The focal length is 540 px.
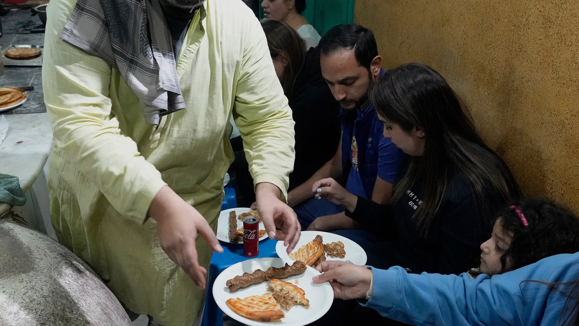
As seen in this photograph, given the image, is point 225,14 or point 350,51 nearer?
point 225,14

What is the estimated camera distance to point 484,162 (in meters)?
2.08

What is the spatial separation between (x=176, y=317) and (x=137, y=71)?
97 centimetres

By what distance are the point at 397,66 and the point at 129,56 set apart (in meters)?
1.99

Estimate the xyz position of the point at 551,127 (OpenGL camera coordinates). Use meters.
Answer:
(0.99, 0.14, -1.91)

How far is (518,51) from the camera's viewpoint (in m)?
2.12

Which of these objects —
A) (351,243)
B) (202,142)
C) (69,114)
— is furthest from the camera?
(351,243)

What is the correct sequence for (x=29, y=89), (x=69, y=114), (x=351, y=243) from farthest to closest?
1. (x=29, y=89)
2. (x=351, y=243)
3. (x=69, y=114)

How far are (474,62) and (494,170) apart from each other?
2.21 feet

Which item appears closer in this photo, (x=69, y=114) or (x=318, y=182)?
(x=69, y=114)

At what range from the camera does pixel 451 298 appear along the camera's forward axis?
5.14 feet

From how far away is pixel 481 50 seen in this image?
2.43 metres

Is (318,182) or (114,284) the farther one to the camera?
(318,182)

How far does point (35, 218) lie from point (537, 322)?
225cm

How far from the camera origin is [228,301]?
194cm

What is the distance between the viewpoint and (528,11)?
207 cm

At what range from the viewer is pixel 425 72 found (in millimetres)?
2189

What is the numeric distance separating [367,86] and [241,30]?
1059 millimetres

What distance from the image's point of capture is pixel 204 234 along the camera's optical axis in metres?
1.51

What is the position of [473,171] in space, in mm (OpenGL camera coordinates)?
(726, -33, -2045)

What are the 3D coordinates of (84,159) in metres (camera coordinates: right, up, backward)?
(-0.55, 0.01, -1.57)

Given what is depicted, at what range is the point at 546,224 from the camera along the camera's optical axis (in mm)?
1649

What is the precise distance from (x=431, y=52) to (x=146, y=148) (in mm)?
1806
